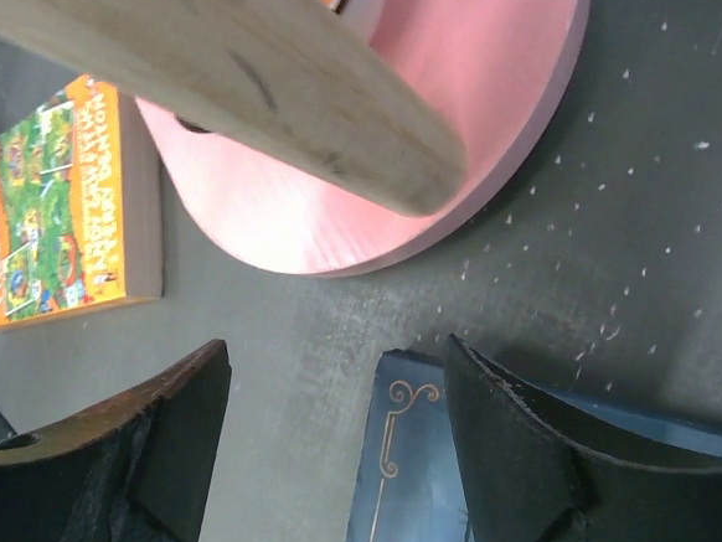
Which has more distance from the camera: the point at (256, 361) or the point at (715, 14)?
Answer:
the point at (256, 361)
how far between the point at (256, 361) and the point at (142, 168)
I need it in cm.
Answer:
12.4 cm
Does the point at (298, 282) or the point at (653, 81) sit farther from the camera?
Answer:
the point at (298, 282)
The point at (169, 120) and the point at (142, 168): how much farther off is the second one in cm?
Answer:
3.6 cm
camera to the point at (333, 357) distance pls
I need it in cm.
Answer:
19.4 cm
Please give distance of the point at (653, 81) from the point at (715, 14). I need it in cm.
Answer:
2.1 cm
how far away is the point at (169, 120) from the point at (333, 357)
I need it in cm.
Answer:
13.0 cm
